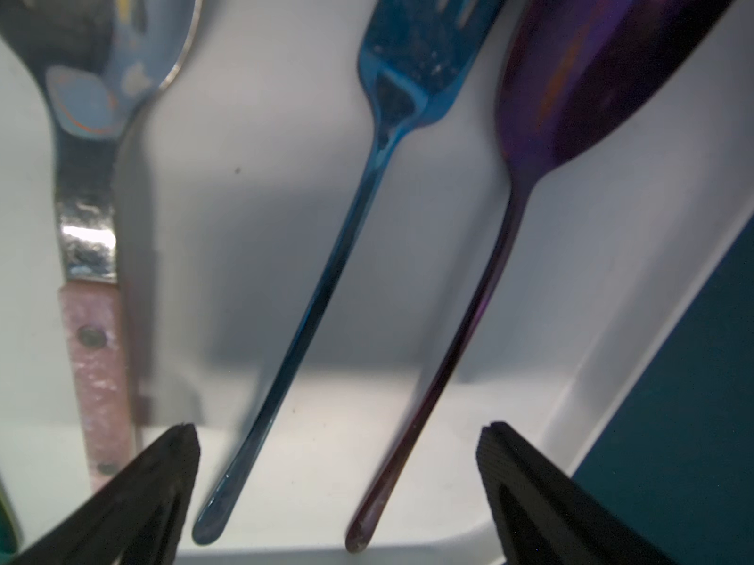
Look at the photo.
Input: Wrist camera view: which way, up or down, to aim the gripper at the tray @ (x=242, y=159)?
Output: up
Input: What would it take, sideways and vertically, for the arm to point at the fork @ (x=424, y=38)? (in centimeters)
Output: 1.5 cm to the right, 10.0 cm up
Input: left or right to line up w/ the spoon @ (x=597, y=53)?
Output: right
Input: In which lateral direction, left or right, does the tray sit relative to the gripper?
Output: left
Input: Estimate the vertical offset, in the tool frame, from the end-effector axis to the spoon @ (x=597, y=53). (in centimeters)
Output: 9.7 cm up
